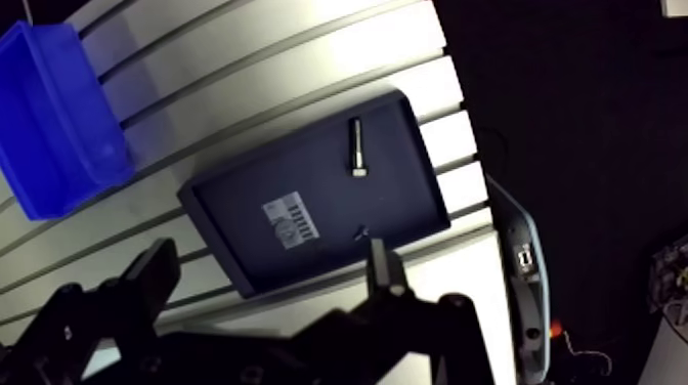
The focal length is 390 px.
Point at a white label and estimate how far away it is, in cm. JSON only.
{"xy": [285, 210], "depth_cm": 35.3}
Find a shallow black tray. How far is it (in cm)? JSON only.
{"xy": [390, 202], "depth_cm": 35.1}
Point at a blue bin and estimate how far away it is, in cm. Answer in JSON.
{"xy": [66, 161], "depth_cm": 33.1}
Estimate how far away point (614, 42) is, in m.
1.14
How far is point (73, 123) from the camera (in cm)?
25.3
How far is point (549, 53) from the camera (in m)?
1.18
